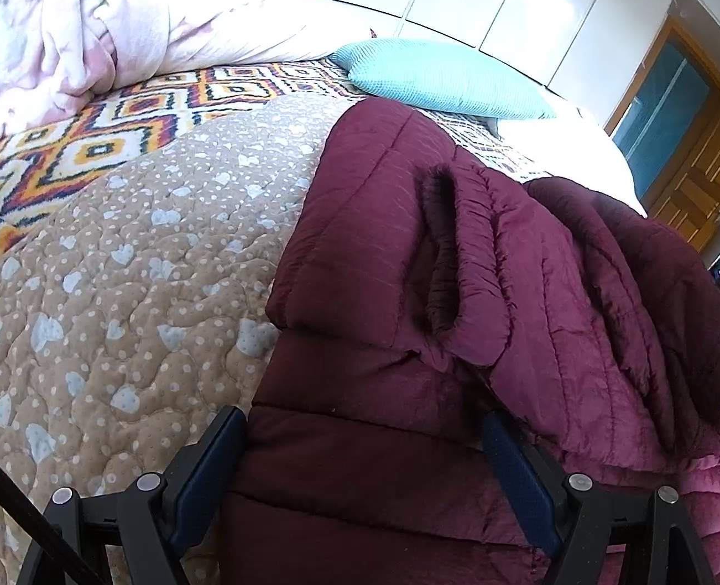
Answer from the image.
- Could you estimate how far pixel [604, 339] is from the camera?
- Approximately 11.7cm.
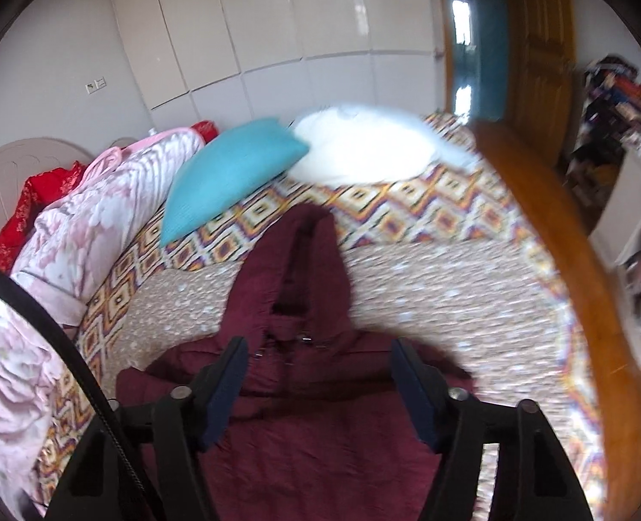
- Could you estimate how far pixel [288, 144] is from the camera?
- Approximately 60.5cm.
